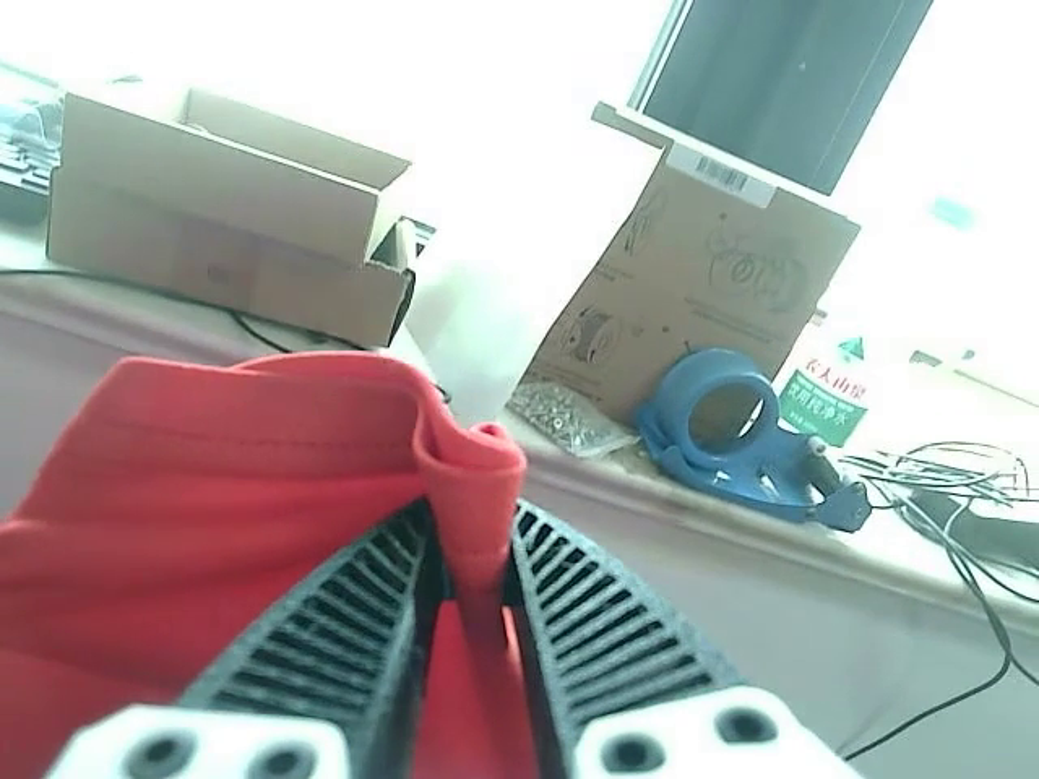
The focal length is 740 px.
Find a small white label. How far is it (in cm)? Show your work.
Pixel: (687, 161)
Edge pixels: (669, 152), (771, 199)
Size in pixels = √((771 − 669)² + (199 − 152)²) = 112 px
Physical size ≈ 7.9 cm
Depth = focal length × physical size / size in pixels = 740 × 7.9 / 112 = 52.2 cm
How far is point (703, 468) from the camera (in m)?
0.506
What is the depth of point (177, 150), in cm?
38.9
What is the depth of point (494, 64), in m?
0.850
